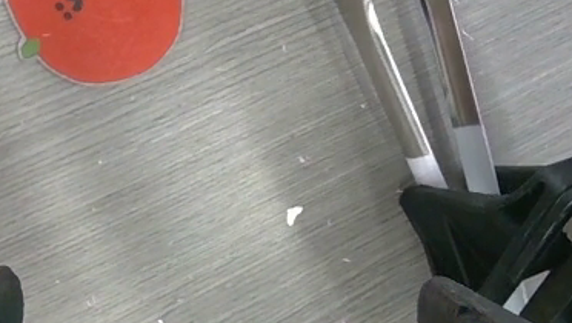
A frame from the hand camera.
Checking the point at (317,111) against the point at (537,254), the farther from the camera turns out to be the point at (317,111).
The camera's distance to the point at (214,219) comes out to 0.31 m.
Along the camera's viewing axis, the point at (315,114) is 0.34 m out.
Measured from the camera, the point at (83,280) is 0.29 m away.
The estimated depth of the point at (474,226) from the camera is 0.30 m.
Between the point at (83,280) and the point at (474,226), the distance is 0.17 m.
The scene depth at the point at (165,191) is 0.31 m.
